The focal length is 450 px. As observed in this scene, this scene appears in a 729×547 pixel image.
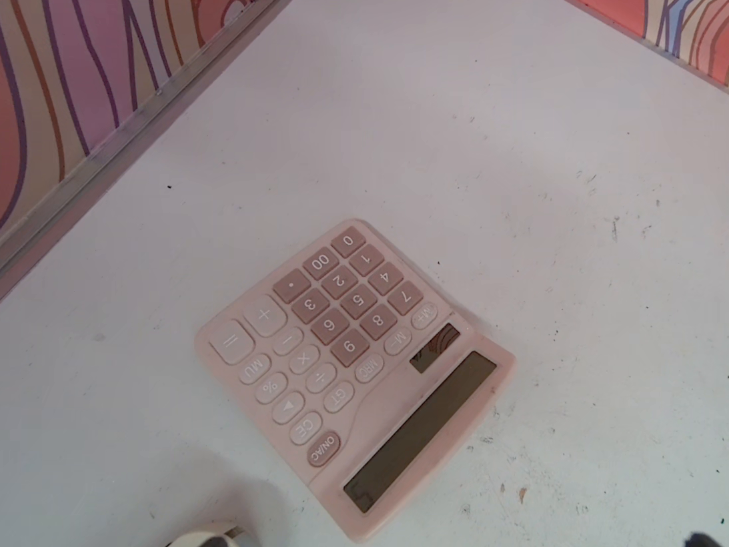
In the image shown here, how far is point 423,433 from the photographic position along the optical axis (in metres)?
0.222

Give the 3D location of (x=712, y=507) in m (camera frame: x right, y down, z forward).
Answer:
(0.219, 0.139, 0.237)

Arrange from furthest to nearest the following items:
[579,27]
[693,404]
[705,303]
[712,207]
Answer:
[579,27], [712,207], [705,303], [693,404]

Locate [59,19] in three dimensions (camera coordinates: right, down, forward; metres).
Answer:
(-0.178, -0.141, 0.325)

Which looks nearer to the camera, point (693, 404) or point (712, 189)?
point (693, 404)

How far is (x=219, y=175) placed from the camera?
0.324 m

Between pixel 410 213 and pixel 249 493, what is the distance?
190 millimetres

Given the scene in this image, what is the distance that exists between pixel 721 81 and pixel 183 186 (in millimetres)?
515

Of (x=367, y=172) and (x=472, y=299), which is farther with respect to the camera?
(x=367, y=172)

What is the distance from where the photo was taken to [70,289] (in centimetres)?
28.9

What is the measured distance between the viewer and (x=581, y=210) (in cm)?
32.8

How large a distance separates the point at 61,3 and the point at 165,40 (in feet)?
0.273

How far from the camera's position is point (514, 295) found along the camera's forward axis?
0.970 ft

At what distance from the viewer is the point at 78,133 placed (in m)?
0.368

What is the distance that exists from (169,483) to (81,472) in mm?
41

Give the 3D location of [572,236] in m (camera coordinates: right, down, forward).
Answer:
(0.158, -0.026, 0.318)

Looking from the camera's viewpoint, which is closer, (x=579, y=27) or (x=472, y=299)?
(x=472, y=299)

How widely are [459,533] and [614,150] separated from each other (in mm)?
308

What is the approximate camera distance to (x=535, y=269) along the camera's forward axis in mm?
305

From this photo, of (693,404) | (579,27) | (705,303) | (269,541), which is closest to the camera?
(269,541)

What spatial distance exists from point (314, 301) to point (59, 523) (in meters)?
0.154

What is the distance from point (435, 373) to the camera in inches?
9.53

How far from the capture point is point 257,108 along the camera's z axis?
349 mm
